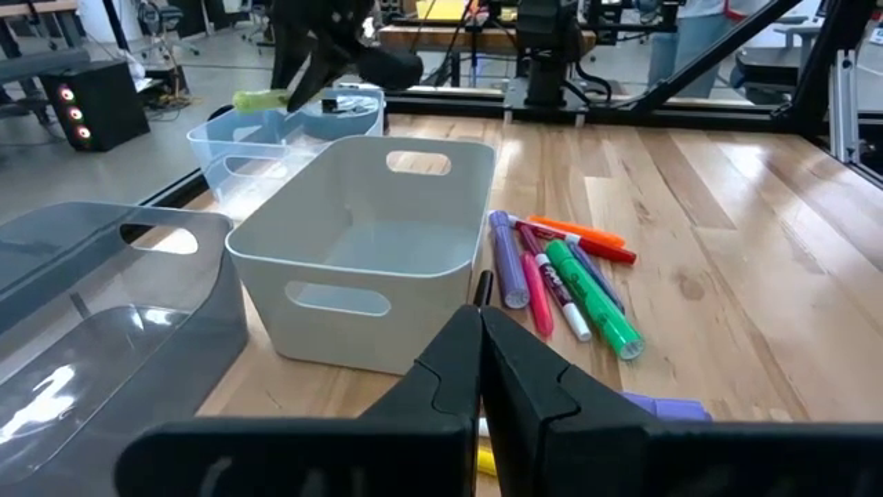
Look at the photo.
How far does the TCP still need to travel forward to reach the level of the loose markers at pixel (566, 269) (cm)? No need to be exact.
24 cm
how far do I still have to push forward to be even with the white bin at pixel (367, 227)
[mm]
326 mm
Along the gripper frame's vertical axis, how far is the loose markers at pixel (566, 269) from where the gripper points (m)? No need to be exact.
down: 0.08 m
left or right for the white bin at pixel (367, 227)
left
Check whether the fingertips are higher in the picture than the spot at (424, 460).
yes
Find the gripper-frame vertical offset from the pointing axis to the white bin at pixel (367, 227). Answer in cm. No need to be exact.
down: 7 cm
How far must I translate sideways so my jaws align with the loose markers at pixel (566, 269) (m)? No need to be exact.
right: 0.09 m
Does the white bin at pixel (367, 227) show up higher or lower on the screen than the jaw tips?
higher
